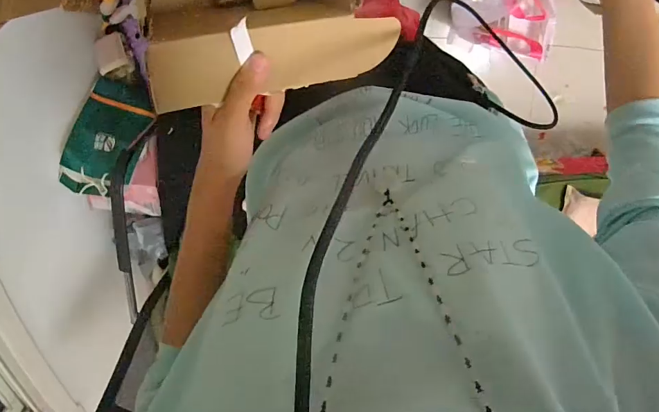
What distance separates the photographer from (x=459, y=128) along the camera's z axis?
39.1 cm

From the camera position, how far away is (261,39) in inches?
11.34

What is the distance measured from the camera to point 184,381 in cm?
23.2

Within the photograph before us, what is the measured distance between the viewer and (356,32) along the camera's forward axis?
299mm

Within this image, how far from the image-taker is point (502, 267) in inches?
8.72

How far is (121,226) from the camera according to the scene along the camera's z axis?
0.844m

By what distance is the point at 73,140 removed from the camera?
0.945 m

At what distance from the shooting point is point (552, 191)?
0.956 m

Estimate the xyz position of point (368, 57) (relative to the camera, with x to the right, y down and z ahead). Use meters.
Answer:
(0.030, -0.113, 0.312)

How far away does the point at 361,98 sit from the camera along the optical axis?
1.329 feet
